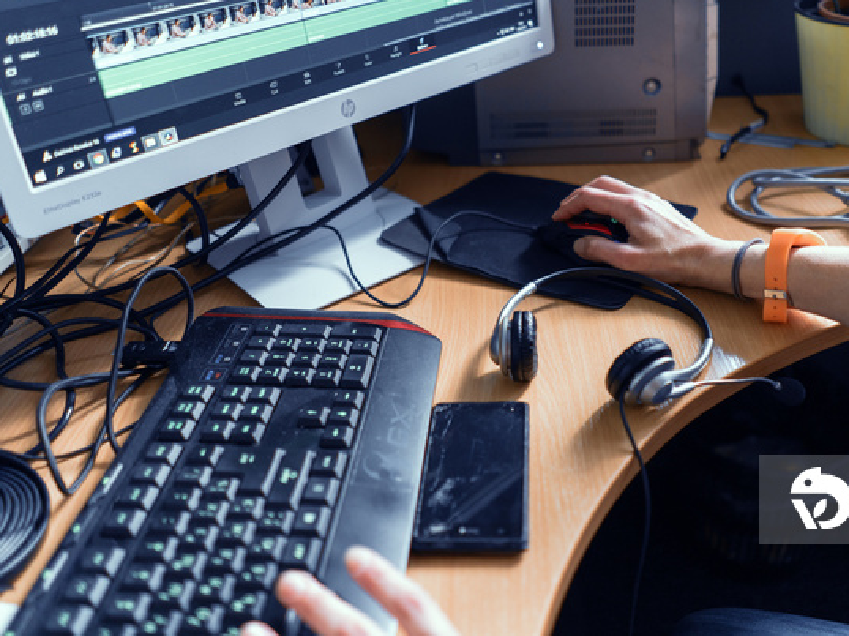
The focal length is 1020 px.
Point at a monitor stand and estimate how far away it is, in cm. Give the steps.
Pixel: (317, 248)
Opposite edges: (232, 276), (396, 194)
Size in pixels = √((396 − 232)² + (276 − 194)²) = 183 px
Real size ≈ 16.5 cm
Distance = focal length × real size ÷ size in pixels = 1020 × 16.5 ÷ 183 = 92.0 cm
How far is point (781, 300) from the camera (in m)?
0.821
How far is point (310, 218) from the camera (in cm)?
94.8
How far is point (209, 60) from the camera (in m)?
0.802
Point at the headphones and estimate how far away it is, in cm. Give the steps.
Pixel: (638, 359)
Opposite edges: (499, 321), (802, 387)
Size in pixels = √((802 − 499)² + (387 − 321)²) = 310 px
Real size ≈ 22.2 cm
Distance = focal length × real size ÷ size in pixels = 1020 × 22.2 ÷ 310 = 73.0 cm
